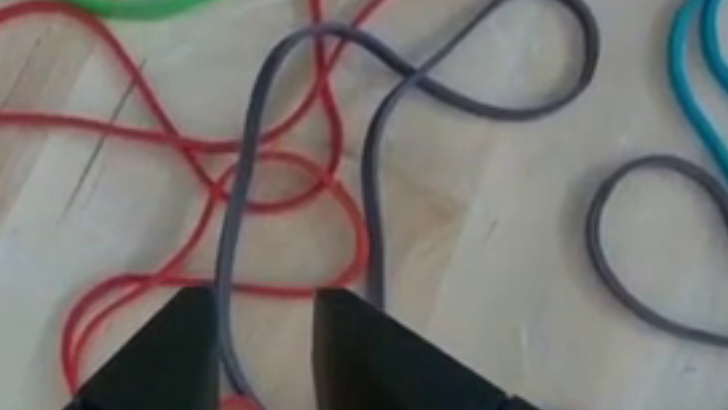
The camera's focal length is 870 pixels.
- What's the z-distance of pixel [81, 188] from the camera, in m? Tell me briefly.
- Pixel [81, 188] appears at a camera distance of 0.179 meters.
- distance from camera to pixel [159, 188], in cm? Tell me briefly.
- In camera coordinates, pixel [159, 188] has a depth of 18.2 centimeters.
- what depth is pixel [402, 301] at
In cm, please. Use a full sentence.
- From where the picture was taken, pixel [402, 301] is about 18.6 centimeters away.
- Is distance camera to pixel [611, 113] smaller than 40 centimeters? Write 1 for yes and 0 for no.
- 1
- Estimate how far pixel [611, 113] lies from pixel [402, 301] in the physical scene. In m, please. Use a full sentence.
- A straight line from pixel [402, 301] to pixel [611, 113] would be 0.064 meters long.
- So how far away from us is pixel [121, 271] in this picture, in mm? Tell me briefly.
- The distance between the lens and pixel [121, 271] is 176 millimeters.
